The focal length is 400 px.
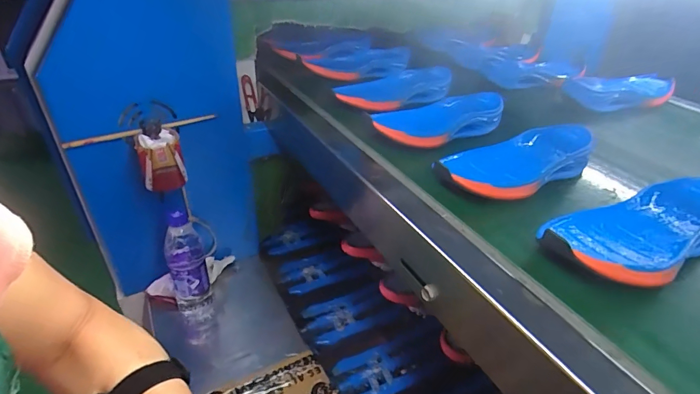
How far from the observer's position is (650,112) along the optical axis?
68.9 centimetres

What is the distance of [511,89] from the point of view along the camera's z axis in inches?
30.62

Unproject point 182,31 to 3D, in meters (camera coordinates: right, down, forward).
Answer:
(-0.293, -0.289, 0.697)

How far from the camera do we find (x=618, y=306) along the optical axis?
343 millimetres

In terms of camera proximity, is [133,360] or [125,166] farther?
[125,166]

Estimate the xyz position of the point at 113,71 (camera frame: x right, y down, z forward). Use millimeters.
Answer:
(-477, -254, 807)

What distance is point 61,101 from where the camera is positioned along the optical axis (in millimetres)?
841

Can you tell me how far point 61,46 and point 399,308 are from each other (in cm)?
84.9

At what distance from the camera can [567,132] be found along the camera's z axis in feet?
1.742

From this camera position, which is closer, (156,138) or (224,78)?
(156,138)

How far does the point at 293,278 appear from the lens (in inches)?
34.73

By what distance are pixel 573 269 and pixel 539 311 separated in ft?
0.203

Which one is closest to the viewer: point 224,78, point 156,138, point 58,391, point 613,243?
point 58,391

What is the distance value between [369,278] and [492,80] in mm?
479

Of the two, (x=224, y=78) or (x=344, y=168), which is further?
(x=224, y=78)

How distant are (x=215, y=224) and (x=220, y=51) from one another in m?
0.367

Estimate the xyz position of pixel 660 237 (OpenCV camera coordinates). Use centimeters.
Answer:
(29.3, 3.8, 37.8)

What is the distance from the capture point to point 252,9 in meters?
0.675

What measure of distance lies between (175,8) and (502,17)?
0.713 metres

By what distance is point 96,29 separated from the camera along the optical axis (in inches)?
30.12

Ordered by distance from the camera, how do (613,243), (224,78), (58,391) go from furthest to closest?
(224,78) → (613,243) → (58,391)

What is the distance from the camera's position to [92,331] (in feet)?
1.058

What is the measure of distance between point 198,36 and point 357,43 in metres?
0.314
